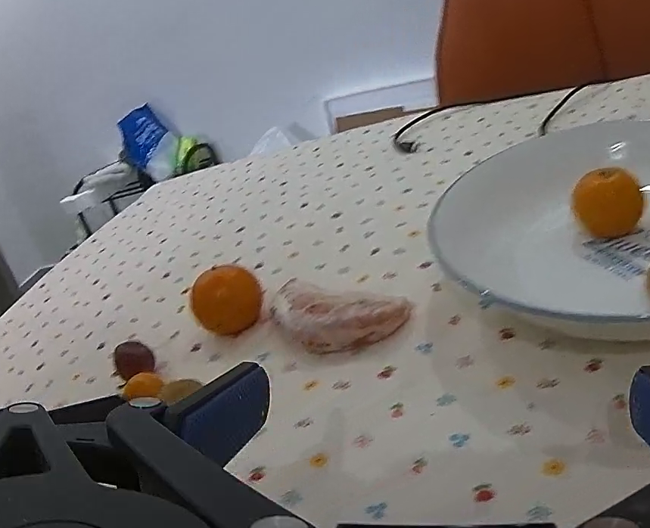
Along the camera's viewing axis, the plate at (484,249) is 280 millimeters out.
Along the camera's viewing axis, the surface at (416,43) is 1686 millimeters out.
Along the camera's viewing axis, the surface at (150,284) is 430 millimeters out.
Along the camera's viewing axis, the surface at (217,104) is 1994 millimeters out.
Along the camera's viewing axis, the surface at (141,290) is 426 millimeters out.
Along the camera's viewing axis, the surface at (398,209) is 398 millimeters out.
